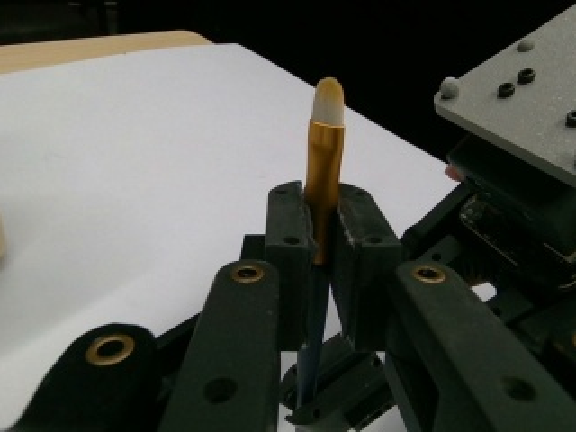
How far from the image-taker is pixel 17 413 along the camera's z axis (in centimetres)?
17.6

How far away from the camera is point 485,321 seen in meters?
0.061

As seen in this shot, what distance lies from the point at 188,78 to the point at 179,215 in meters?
0.230

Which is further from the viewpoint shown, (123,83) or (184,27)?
(184,27)

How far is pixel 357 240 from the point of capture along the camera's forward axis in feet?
0.271

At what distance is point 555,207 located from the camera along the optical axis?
0.343 feet

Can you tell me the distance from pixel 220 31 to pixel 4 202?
128.4 cm

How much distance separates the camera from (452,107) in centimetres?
11.4

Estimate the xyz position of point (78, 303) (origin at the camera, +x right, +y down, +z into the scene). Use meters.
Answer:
(-0.119, 0.049, 0.221)

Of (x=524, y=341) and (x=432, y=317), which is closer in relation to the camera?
(x=432, y=317)

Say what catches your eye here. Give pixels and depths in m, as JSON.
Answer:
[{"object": "slim brush", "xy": [324, 170], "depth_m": 0.097}]

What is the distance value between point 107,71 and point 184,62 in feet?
0.326

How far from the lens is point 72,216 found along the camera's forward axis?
0.870ft

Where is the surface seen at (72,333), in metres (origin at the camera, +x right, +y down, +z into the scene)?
(-0.115, 0.063, 0.208)

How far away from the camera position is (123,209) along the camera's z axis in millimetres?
282

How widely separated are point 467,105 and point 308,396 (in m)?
0.107

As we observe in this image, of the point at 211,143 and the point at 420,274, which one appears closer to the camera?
the point at 420,274

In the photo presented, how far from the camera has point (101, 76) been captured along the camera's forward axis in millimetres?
406
